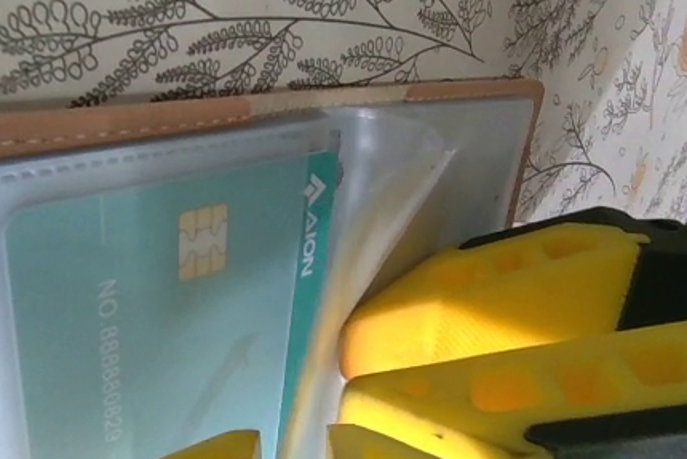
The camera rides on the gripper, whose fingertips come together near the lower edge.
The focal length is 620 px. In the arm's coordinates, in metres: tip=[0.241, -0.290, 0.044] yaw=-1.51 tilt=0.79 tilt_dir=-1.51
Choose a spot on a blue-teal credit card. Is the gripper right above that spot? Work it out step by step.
Blue-teal credit card: at (150, 325)
Going straight down, the gripper lands at: (207, 392)
Gap right in the picture ≈ -0.010 m
Gap up in the picture ≈ 0.019 m
Picture right, in the arm's axes = (cos(yaw), sin(yaw)) = (cos(-1.51), sin(-1.51)) = (0.061, -0.998)
Picture up, in the arm's axes = (-sin(yaw), cos(yaw)) = (0.998, 0.061)
Move = gap right * picture right + gap up * picture up = -0.010 * (0.061, -0.998) + 0.019 * (0.998, 0.061) = (0.018, 0.011) m
Target = tip + move = (0.241, -0.290) + (0.018, 0.011) = (0.259, -0.279) m
Distance to move = sqrt(0.018^2 + 0.011^2) = 0.021 m
Lined up (within 0.02 m)? 0.021 >= 0.02, so no
